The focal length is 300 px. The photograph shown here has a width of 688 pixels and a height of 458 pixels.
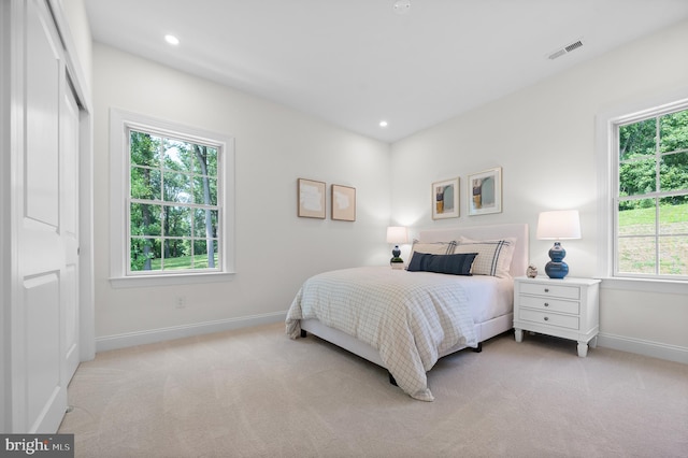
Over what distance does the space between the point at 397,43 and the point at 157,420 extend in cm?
330

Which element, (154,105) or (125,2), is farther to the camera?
(154,105)

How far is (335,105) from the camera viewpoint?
3.89m

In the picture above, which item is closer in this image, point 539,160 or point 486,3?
point 486,3

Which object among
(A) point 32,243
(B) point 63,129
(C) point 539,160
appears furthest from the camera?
(C) point 539,160

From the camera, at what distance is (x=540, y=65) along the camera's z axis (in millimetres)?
3014

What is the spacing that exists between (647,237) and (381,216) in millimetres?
3146

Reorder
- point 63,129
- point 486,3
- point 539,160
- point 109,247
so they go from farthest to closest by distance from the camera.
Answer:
point 539,160 > point 109,247 > point 486,3 > point 63,129

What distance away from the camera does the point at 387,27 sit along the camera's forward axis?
8.21 ft

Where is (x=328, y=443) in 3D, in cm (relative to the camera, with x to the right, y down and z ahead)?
(-8, 104, 144)

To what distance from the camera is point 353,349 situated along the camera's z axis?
7.85 feet

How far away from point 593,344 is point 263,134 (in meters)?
4.14

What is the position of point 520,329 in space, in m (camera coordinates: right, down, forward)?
(1.72, 0.98, 2.89)

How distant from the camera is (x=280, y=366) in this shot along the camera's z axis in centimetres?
235

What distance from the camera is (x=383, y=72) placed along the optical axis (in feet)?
10.4

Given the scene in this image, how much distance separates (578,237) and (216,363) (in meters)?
3.36

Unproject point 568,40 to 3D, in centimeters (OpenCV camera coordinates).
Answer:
(199, -168, 264)

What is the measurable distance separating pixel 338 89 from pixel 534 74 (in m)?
2.14

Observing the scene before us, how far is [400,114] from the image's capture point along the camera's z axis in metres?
4.13

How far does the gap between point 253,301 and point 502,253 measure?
2.86 meters

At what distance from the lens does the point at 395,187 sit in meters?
5.07

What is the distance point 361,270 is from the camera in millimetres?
3180

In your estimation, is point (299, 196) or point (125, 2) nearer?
point (125, 2)
